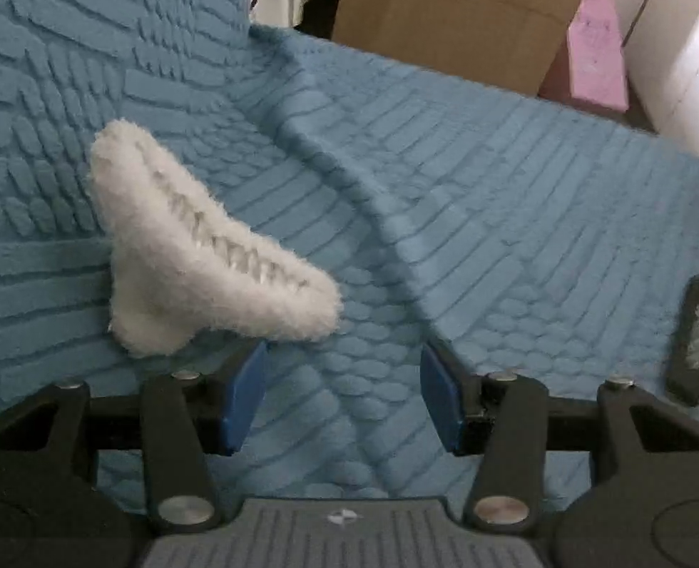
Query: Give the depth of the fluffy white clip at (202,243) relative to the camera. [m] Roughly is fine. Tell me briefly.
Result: 0.17 m or so.
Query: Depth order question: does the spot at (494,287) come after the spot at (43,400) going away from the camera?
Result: Yes.
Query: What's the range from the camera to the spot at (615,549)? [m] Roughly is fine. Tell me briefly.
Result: Somewhere near 0.05 m.
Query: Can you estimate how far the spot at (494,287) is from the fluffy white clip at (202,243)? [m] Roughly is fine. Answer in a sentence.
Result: That's roughly 0.13 m.
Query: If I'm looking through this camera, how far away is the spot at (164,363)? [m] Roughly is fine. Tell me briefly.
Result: Estimated at 0.18 m.
